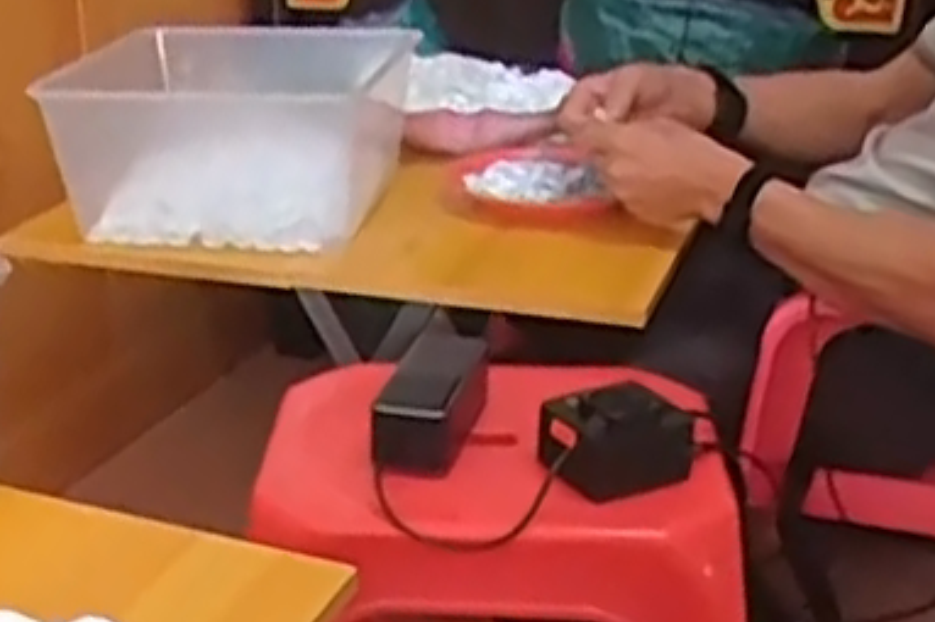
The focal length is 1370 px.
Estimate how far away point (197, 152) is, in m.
1.212
